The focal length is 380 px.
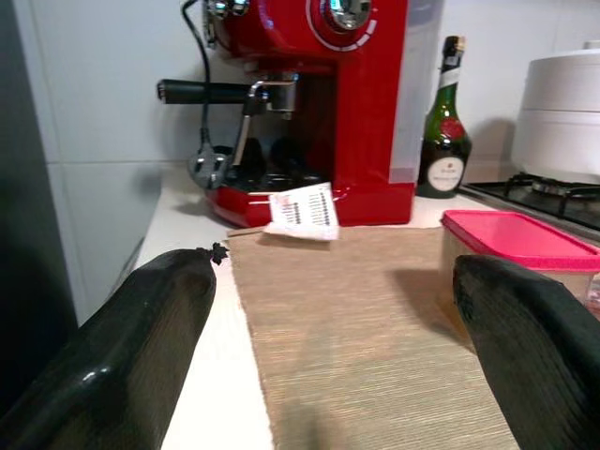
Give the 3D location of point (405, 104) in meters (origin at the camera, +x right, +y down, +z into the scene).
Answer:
(0.110, -0.131, 0.414)

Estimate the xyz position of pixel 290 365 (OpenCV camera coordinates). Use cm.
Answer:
(-0.8, 7.7, 20.8)

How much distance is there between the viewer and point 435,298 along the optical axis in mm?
283

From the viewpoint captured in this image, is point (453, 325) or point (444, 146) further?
point (444, 146)

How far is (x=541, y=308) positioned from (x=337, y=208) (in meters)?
0.36

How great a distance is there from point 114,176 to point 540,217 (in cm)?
59.0

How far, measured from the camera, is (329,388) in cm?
19.2

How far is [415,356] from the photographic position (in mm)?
218

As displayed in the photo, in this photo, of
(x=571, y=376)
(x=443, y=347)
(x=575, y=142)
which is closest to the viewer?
(x=571, y=376)

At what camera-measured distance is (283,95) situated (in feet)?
1.44

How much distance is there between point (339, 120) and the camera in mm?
404

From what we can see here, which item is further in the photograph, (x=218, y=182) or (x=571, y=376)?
(x=218, y=182)

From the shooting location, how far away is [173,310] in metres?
0.07

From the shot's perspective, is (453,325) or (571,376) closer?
(571,376)

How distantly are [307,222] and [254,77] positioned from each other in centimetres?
17.8

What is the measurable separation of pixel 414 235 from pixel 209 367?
28.2 centimetres

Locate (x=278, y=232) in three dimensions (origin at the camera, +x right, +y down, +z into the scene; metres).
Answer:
(-0.025, 0.008, 0.387)

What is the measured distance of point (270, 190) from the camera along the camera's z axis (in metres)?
0.41

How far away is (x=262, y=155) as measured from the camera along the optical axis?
57.5 cm

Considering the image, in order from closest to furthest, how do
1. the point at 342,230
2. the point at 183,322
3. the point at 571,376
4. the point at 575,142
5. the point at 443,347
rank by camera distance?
the point at 571,376 → the point at 183,322 → the point at 443,347 → the point at 342,230 → the point at 575,142

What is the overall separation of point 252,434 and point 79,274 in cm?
53.4

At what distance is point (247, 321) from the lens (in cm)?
24.8

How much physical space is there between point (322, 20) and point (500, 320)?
0.35 metres
